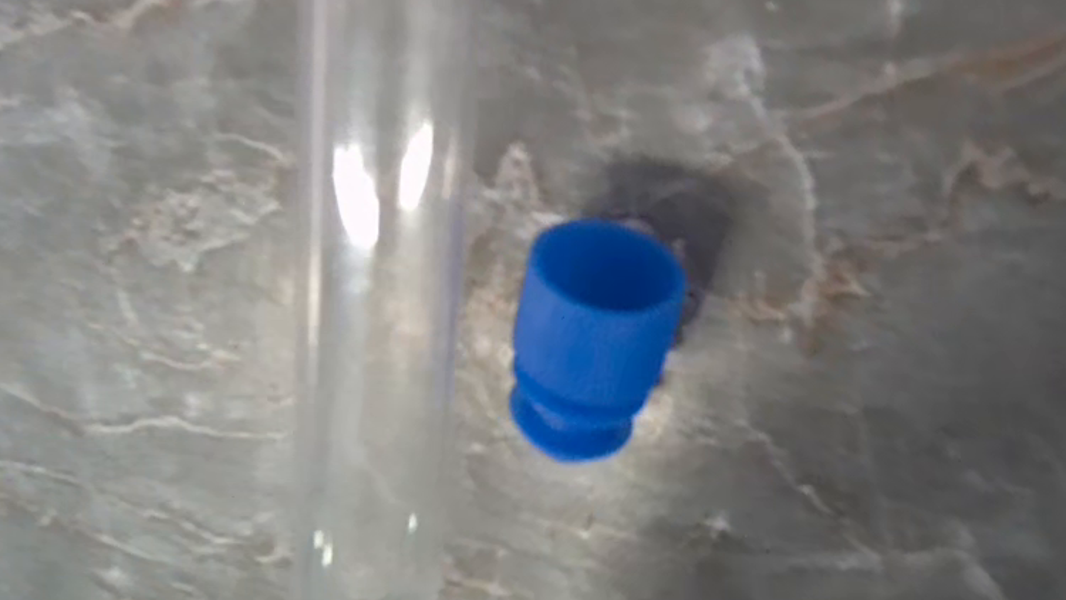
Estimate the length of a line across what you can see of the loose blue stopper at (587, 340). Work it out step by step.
Physical size: about 1.5 cm
Edge pixels: (514, 325), (667, 358)
Size in the image = sqrt((667 - 514)^2 + (358 - 325)^2) = 157 px
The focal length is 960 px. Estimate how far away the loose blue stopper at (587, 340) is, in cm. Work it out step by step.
Distance from the camera = focal length * physical size / size in the image = 960 * 1.5 / 157 = 9.2 cm
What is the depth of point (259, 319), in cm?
11.3
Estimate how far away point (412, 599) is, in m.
0.121
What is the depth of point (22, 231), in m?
0.118
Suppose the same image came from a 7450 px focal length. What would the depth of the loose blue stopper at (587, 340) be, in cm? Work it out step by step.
Distance from the camera = focal length * physical size / size in the image = 7450 * 1.5 / 157 = 71.2 cm
